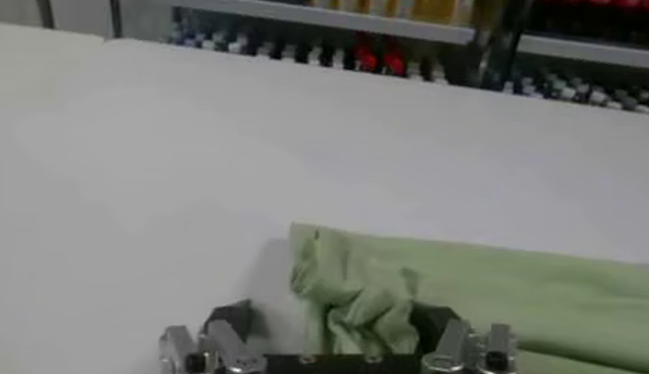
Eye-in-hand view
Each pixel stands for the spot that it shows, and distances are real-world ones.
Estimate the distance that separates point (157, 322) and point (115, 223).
I get 8.7 cm.
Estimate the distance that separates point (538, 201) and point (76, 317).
I get 34.0 cm.
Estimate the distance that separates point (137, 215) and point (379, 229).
I get 16.3 cm.
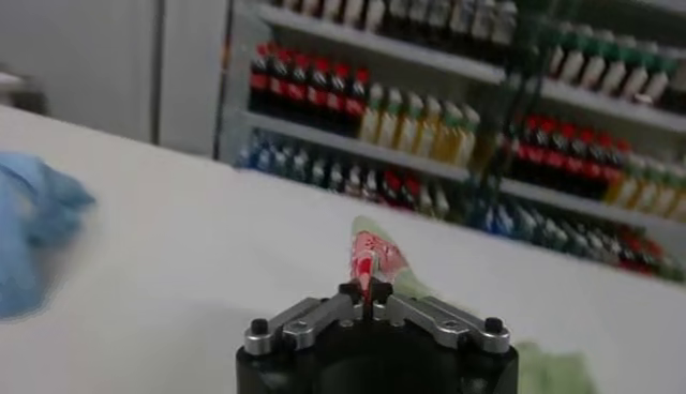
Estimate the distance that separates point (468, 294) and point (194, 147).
I get 190.7 cm.
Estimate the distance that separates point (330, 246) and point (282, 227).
I get 7.2 cm.
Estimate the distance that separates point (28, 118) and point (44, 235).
I get 39.9 cm.
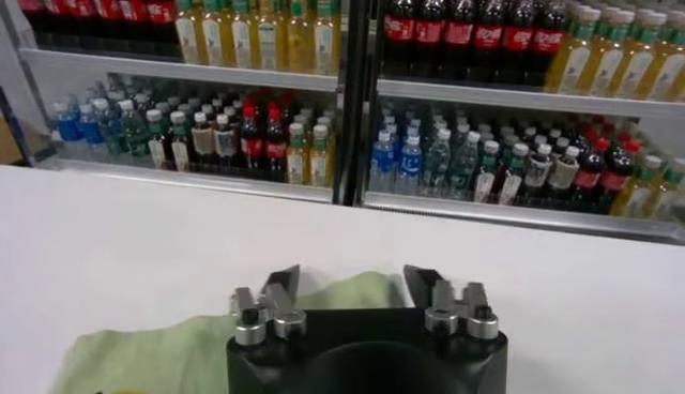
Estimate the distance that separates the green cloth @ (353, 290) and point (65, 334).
I get 15.4 cm.
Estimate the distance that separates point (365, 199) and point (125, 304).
I get 87.0 cm.
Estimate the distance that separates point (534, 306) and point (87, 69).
I get 119.1 cm.
